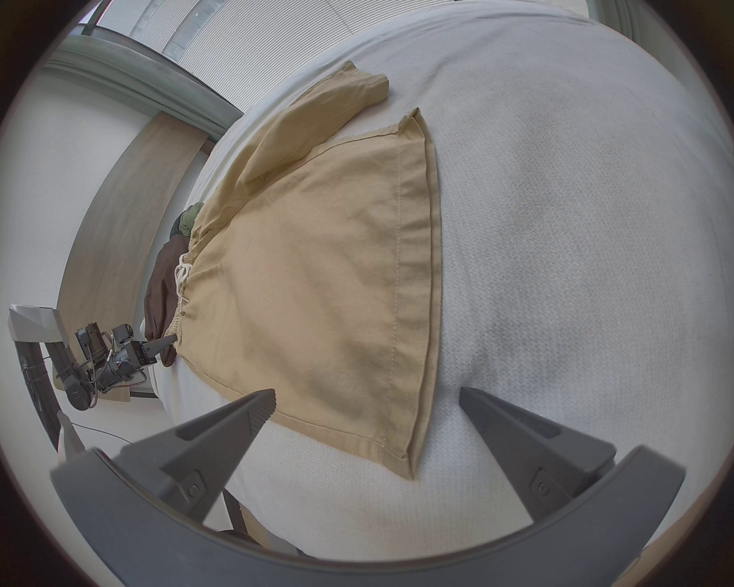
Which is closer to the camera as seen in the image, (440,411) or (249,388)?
(440,411)

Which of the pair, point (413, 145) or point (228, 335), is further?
point (228, 335)

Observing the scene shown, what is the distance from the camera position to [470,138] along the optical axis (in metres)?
0.10

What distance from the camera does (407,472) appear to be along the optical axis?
82mm

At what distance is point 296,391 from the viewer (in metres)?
0.13

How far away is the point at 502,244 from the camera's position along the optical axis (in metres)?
0.09

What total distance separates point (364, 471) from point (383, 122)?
0.27 metres

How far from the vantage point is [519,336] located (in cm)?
7.5

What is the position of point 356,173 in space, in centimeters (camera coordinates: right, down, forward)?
(-0.8, -9.9, 14.9)

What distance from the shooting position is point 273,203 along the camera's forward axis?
0.660ft

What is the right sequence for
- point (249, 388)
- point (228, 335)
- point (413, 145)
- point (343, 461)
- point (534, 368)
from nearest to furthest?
point (534, 368) → point (343, 461) → point (413, 145) → point (249, 388) → point (228, 335)

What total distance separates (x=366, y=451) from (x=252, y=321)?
143 millimetres

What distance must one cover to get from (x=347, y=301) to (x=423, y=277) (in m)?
0.05

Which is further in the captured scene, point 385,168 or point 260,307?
point 260,307

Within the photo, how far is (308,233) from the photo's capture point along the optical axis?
0.16m

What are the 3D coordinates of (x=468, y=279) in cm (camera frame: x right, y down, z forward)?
(5.1, -0.7, 9.2)

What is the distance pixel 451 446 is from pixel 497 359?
4.8 cm

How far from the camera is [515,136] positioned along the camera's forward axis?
3.47 inches

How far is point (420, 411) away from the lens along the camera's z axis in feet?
0.29

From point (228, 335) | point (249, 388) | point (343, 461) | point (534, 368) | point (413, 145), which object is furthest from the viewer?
point (228, 335)

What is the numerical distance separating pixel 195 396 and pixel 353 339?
0.31 m

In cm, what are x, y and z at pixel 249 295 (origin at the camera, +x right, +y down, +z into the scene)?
(-11.5, 0.2, 17.8)

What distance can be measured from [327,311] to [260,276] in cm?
9.5
